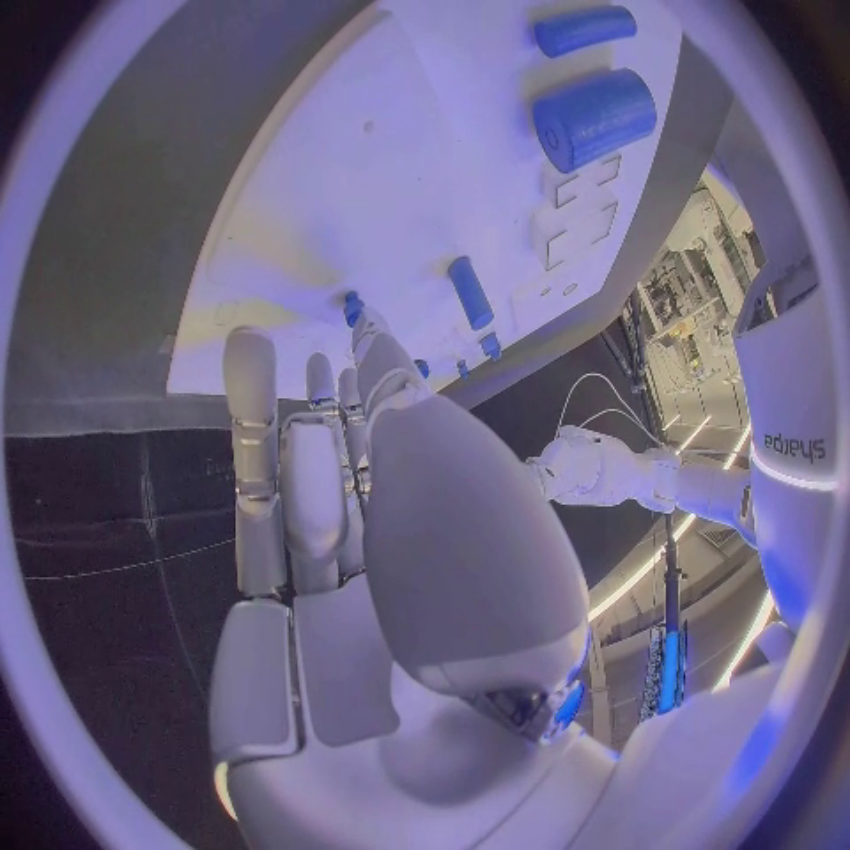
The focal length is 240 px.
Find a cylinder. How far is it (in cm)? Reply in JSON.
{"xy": [473, 300], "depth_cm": 13.9}
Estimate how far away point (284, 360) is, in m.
0.178
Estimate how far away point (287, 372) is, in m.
0.197
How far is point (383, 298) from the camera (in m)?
0.166
